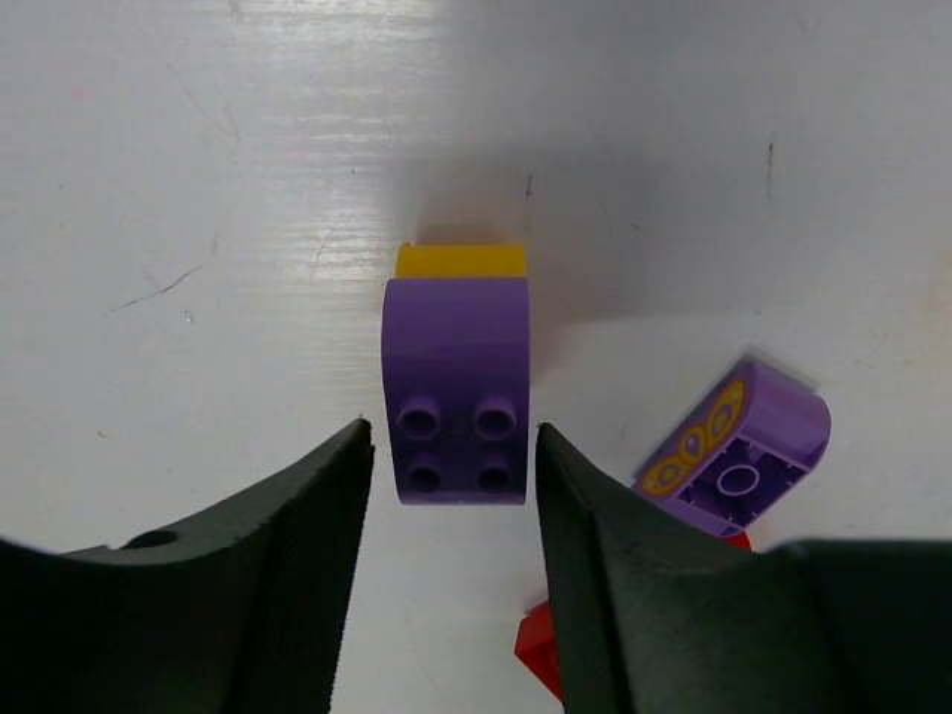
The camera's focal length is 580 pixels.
Question: Work out how far left or right the purple lego @ x=454, y=345 is from the claw. Report lengths in millimeters. Digits only. Count right as positive.
Answer: 2

Question: From the camera, how far is the purple lego @ x=454, y=345 (millimeters)? Digits only.
Answer: 120

